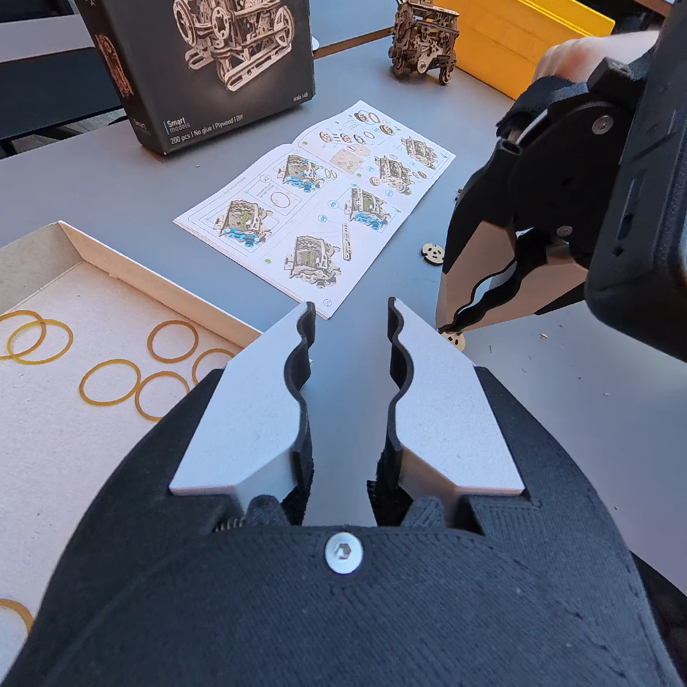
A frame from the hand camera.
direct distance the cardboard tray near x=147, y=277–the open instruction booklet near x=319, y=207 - 15.5 cm
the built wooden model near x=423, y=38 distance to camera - 41.8 cm
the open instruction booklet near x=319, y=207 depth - 28.1 cm
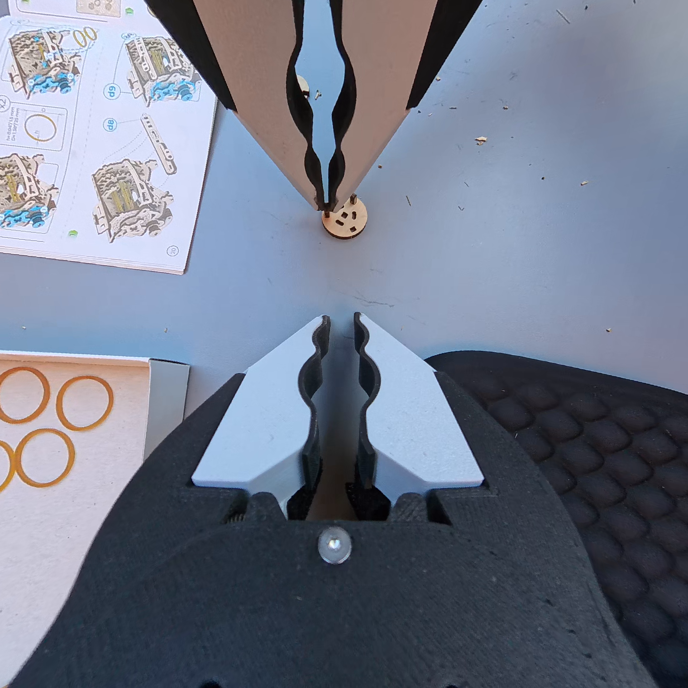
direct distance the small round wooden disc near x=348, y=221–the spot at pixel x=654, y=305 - 17.6 cm
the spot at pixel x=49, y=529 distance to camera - 13.8 cm
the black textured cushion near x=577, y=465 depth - 12.8 cm
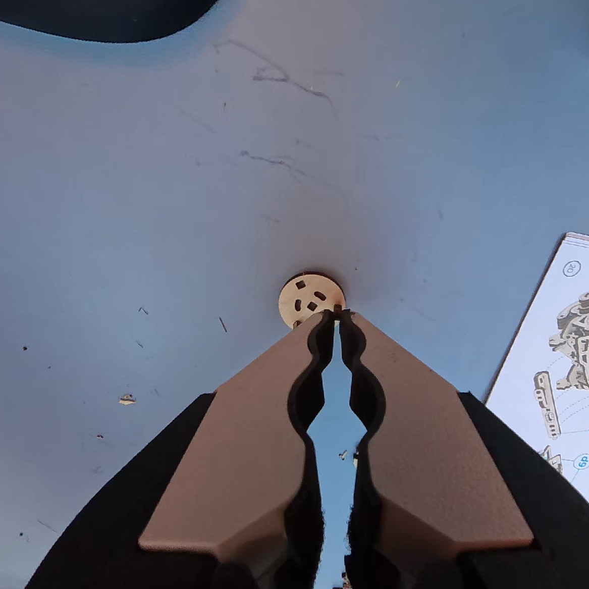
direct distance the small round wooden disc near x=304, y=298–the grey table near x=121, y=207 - 6.9 cm
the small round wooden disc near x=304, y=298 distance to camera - 15.8 cm
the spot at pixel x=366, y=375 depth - 9.8 cm
